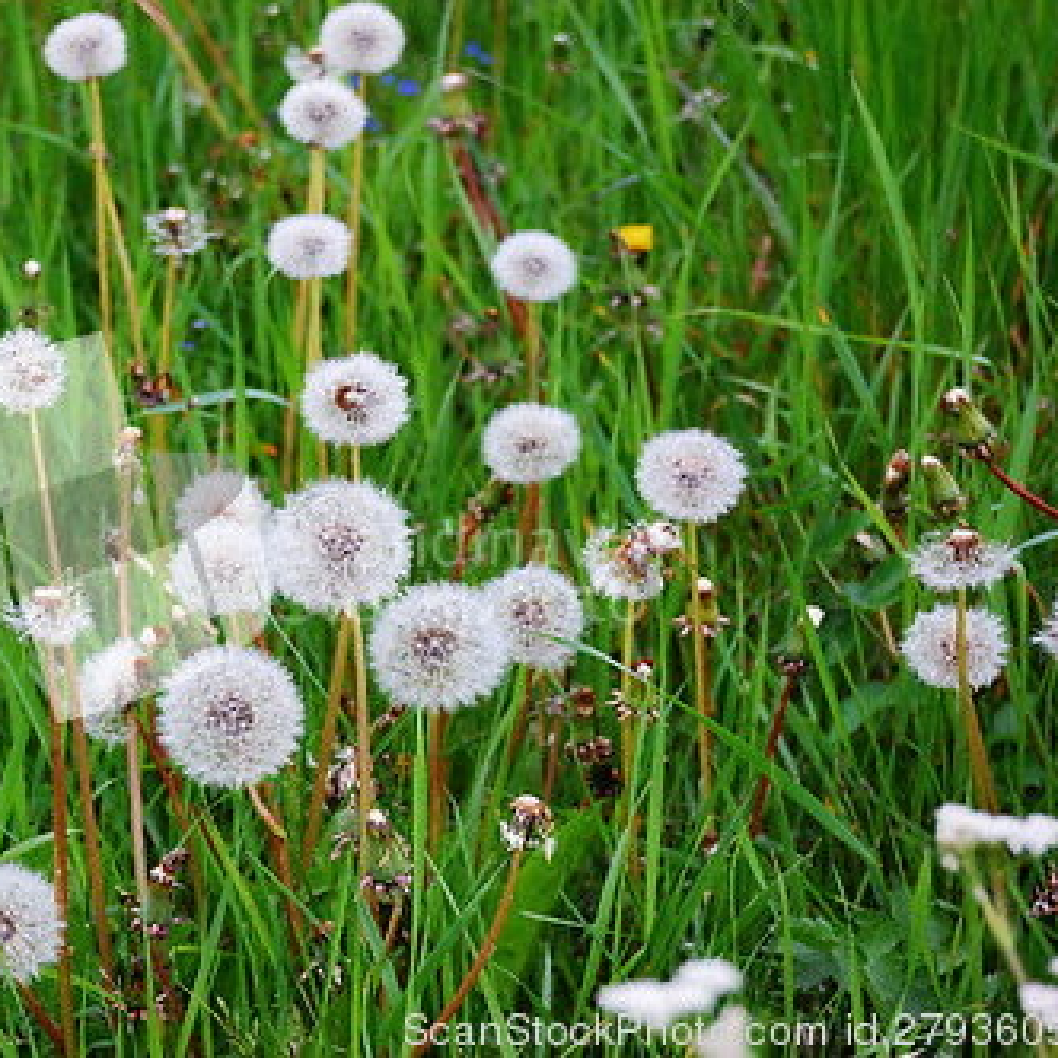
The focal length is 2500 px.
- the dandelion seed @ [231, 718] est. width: 5 centimeters
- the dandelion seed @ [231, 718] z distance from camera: 78 centimeters
